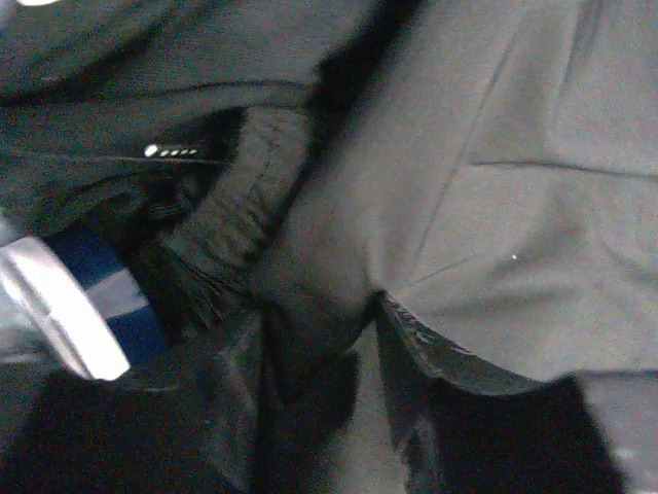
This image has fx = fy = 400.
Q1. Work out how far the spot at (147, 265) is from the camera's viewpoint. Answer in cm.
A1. 12.8 cm

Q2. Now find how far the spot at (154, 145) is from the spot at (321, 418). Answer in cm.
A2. 9.8 cm

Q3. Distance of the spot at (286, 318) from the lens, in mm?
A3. 130 mm

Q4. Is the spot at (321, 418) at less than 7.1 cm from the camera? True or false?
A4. false

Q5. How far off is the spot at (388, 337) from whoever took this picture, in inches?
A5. 4.8 in

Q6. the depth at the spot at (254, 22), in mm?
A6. 100 mm

